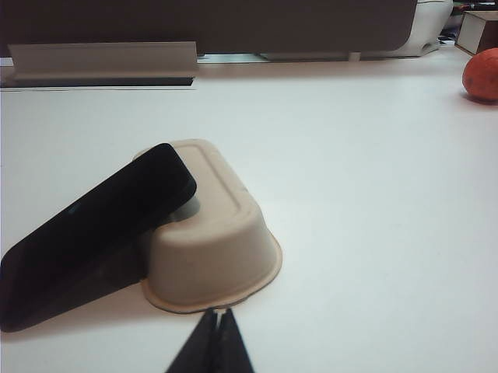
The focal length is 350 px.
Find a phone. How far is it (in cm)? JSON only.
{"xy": [82, 256], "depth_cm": 23.9}
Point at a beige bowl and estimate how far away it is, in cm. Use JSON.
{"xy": [215, 254], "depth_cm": 24.3}
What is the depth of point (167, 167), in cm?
27.1
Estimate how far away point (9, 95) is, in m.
0.615
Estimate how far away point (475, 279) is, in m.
0.271
